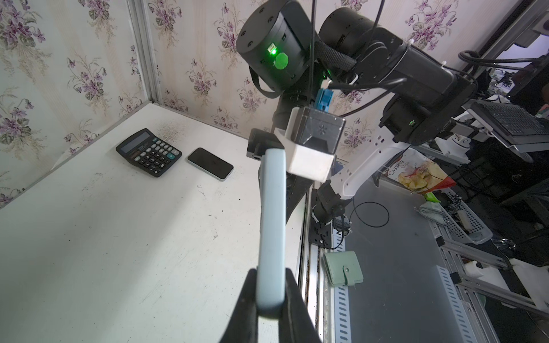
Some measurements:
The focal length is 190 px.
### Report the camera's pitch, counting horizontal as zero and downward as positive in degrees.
46 deg

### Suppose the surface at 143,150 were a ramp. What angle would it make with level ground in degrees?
9 deg

